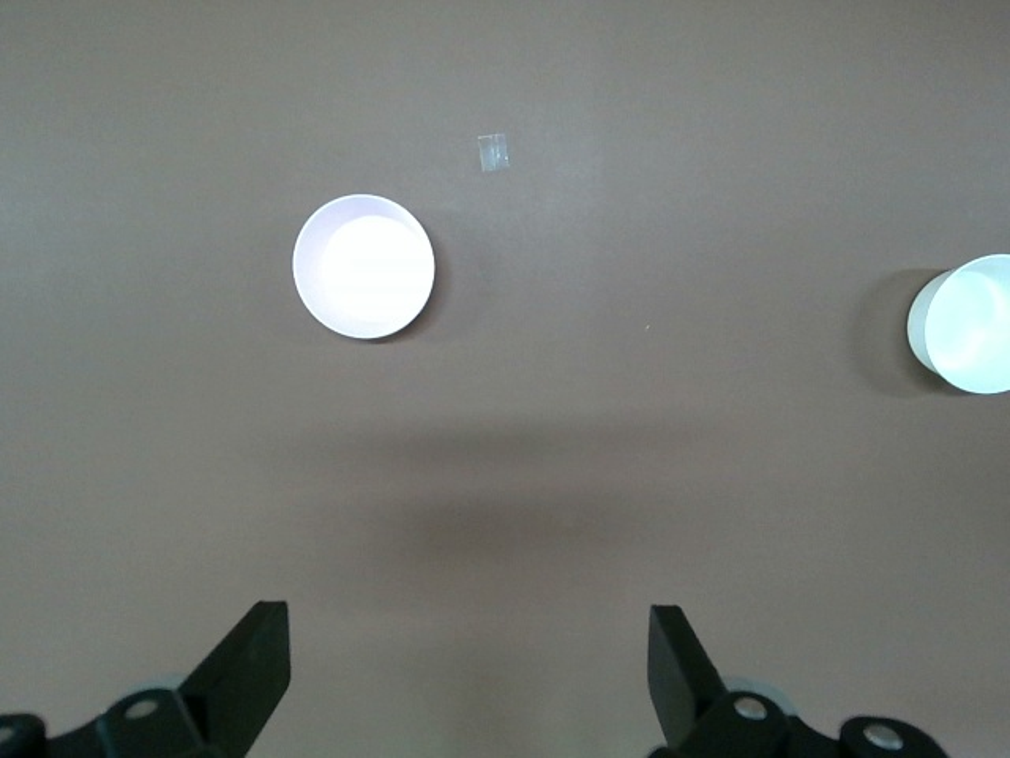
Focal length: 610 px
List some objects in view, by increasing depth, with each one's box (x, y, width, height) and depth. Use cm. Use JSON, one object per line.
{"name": "clear tape piece", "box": [478, 133, 32, 39], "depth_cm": 53.5}
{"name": "white cup", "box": [907, 254, 103, 141], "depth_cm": 54.3}
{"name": "white bowl", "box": [294, 194, 140, 146], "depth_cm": 55.0}

